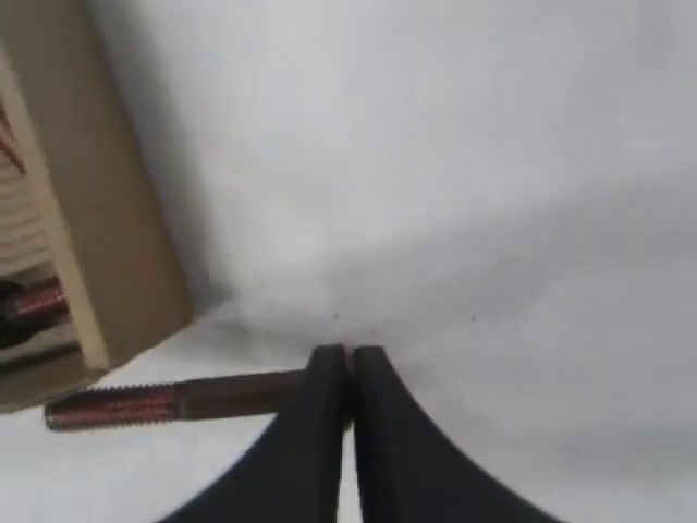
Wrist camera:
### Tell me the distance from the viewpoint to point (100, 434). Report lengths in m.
0.162 m

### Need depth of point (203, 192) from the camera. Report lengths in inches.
5.9 in

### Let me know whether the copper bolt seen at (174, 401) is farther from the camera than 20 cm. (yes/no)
no

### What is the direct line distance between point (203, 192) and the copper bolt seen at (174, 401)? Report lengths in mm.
56 mm

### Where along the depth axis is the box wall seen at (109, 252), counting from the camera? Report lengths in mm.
125 mm

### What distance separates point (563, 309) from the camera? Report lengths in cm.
13.6 cm

